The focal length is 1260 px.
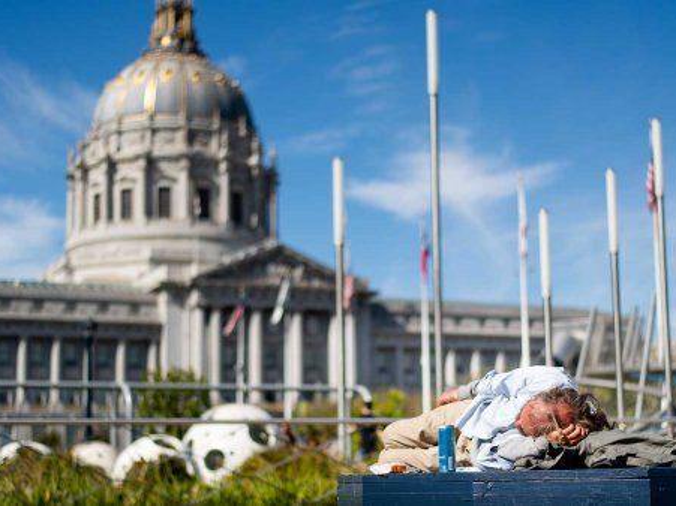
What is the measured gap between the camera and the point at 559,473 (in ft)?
13.7

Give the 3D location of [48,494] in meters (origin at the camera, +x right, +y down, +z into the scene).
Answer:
(-2.65, 2.22, 11.61)

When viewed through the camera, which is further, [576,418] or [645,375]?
[645,375]

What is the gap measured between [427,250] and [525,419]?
110 feet

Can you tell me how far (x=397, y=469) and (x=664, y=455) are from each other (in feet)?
3.46

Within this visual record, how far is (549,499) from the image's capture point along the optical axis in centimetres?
415

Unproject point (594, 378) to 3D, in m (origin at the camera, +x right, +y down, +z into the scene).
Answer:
(5.93, 2.90, 29.05)

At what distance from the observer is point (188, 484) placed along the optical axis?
13.7 metres

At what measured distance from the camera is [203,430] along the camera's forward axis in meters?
19.6

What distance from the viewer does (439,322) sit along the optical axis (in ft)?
49.0

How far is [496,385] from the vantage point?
4881mm

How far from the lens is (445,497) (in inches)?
174

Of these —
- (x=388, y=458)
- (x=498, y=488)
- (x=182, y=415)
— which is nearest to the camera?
(x=498, y=488)

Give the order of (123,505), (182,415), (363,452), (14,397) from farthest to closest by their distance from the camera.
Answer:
(14,397) > (182,415) > (363,452) > (123,505)

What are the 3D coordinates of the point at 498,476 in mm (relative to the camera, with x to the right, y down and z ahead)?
(546, 764, 4285)

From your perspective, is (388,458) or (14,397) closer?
(388,458)

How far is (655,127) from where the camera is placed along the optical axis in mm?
20209

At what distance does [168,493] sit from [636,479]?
9.11m

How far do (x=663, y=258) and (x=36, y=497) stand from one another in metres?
11.0

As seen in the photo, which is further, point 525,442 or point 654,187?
point 654,187

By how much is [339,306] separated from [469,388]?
15031 millimetres

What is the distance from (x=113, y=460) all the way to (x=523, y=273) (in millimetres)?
9747

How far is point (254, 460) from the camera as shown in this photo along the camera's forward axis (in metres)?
17.1
